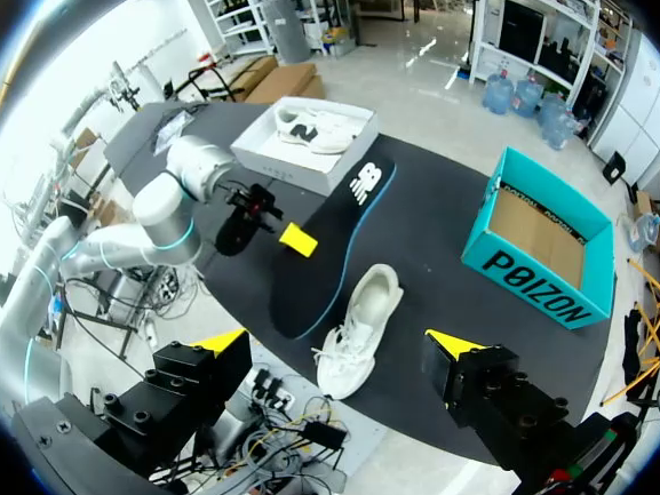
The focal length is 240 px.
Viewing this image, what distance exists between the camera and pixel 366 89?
212.0 cm

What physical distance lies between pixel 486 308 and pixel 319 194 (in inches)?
20.55

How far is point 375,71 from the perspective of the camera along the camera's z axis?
2.278m

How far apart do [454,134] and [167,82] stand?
282.5 centimetres

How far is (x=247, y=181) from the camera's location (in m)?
0.743

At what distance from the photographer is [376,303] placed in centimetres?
44.7

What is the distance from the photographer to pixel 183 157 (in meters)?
0.348

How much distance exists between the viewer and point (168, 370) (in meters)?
0.062

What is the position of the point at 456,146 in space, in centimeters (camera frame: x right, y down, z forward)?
(99.6, -80.1, 161.1)

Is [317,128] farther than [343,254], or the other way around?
[317,128]

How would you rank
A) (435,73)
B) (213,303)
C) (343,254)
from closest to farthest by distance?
(343,254)
(213,303)
(435,73)

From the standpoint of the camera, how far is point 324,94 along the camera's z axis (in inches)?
82.92

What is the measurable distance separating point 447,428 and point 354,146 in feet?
2.398

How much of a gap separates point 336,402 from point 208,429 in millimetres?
656

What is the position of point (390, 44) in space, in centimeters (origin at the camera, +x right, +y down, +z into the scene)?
(89.6, -314.2, 266.2)

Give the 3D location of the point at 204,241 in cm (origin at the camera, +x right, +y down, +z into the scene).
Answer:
(-39.1, -1.8, 68.3)

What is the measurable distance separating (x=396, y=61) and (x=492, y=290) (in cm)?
315.6

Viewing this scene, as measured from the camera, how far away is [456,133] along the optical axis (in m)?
1.668

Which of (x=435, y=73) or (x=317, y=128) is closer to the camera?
(x=317, y=128)

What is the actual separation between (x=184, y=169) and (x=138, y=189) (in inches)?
37.45

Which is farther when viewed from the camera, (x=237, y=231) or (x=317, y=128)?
(x=317, y=128)

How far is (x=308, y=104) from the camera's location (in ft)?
2.407

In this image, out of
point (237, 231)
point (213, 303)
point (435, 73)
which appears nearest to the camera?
point (237, 231)
